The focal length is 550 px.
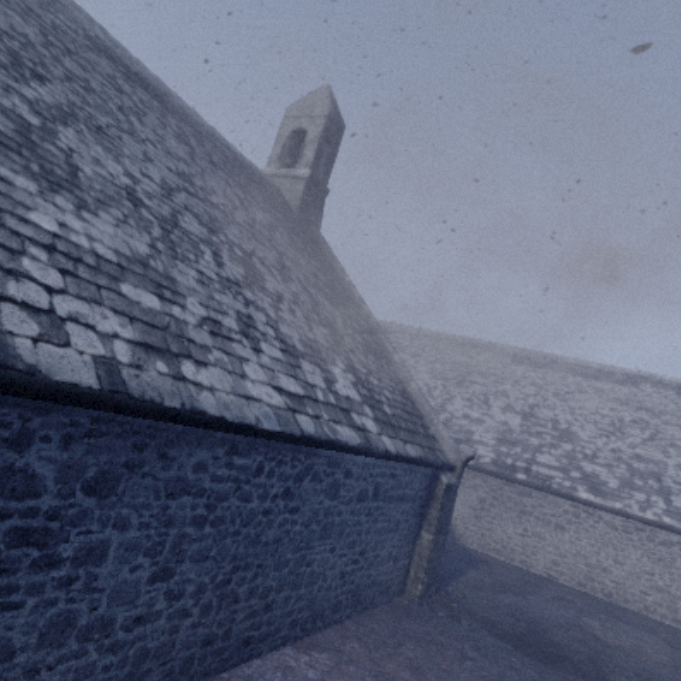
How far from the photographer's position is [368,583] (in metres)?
10.6

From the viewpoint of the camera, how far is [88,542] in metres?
4.74

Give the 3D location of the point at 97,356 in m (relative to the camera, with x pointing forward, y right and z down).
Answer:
(4.48, -1.98, 0.11)

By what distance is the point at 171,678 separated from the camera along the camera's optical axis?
239 inches

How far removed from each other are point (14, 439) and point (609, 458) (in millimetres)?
21907

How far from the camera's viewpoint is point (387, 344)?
48.6ft

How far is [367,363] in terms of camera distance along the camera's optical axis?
12.3m

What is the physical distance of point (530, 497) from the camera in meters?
20.8

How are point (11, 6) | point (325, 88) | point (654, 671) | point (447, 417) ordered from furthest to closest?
point (447, 417), point (325, 88), point (654, 671), point (11, 6)

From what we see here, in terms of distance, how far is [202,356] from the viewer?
19.7 ft

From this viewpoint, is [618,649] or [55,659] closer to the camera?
[55,659]

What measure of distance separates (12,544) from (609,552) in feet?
65.2

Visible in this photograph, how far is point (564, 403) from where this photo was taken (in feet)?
81.0

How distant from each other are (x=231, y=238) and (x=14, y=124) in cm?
418

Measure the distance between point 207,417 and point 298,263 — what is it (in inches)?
291

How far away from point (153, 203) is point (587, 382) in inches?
930

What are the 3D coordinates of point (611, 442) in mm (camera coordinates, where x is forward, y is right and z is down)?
(22306, 10656, 3896)

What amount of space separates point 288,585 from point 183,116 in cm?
962

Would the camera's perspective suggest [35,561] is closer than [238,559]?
Yes

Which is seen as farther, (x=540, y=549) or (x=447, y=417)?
(x=447, y=417)

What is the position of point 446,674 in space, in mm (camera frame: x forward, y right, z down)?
(8914, 1595, 5002)

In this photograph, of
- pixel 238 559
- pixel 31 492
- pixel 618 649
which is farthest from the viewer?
pixel 618 649

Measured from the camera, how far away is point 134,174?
7319mm
